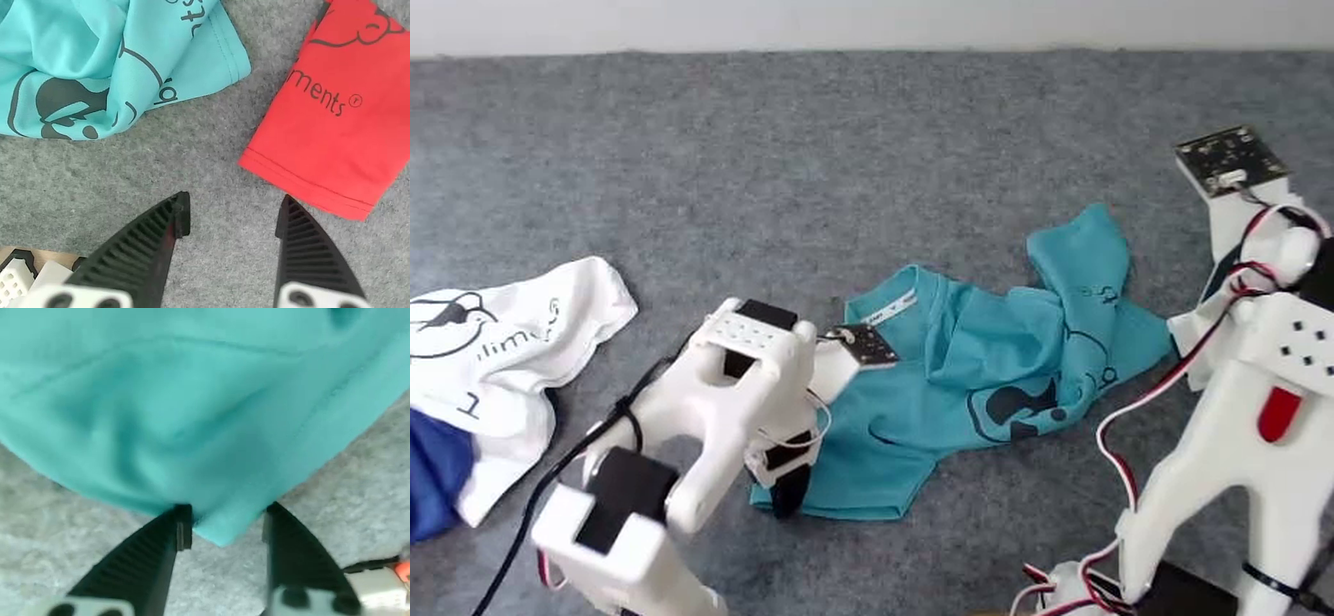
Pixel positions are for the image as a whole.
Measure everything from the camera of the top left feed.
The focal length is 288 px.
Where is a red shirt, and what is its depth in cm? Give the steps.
Pixel: (333, 122)
Opposite edges: (302, 200), (398, 23)
Apparent span = √((398 - 302)² + (200 - 23)²) = 201 px
True span ≈ 16.5 cm
Distance = focal length · true span / apparent span = 288 · 16.5 / 201 = 23.6 cm
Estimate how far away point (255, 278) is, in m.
0.303
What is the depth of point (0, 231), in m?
0.249
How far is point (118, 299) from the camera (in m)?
0.072
